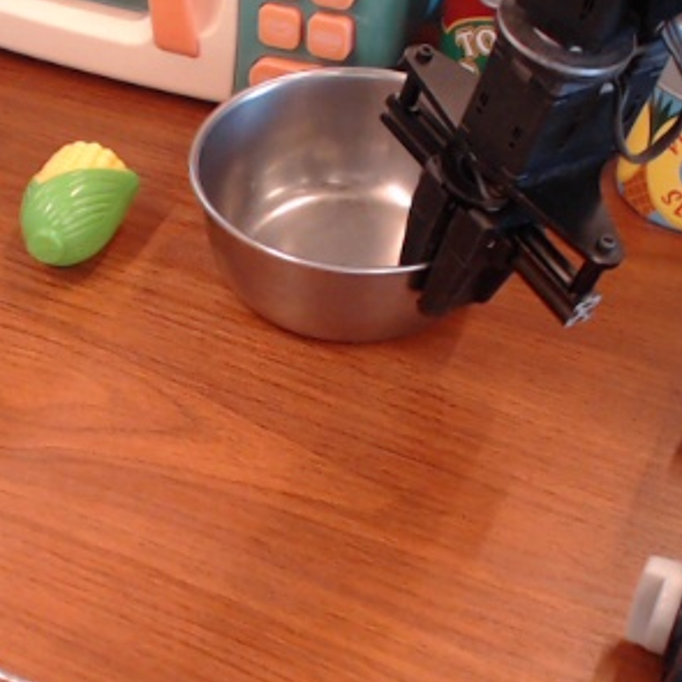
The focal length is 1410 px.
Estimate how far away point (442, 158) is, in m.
0.450
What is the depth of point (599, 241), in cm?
41.6
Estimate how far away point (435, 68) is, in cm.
45.5
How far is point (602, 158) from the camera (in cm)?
44.2
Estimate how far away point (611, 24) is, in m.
0.387
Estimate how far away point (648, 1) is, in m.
0.375
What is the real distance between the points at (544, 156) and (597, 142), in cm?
2.2
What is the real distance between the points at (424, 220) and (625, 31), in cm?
9.1
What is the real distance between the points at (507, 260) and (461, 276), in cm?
1.5
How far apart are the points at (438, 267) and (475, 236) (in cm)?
4.3
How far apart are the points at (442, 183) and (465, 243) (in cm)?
2.1
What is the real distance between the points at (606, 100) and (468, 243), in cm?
6.0
